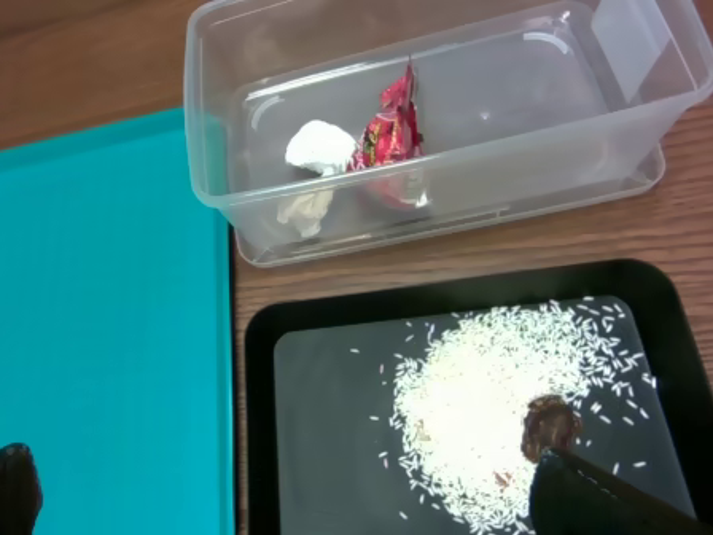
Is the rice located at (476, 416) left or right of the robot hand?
right

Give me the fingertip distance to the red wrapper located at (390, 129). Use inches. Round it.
14

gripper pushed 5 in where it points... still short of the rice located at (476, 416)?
yes

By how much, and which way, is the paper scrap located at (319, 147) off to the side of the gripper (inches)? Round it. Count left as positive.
-1

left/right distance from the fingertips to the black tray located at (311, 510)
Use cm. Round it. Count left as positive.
-2

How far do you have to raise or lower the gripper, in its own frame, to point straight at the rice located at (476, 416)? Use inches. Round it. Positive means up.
-6

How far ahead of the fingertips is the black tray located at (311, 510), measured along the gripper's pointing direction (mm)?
182

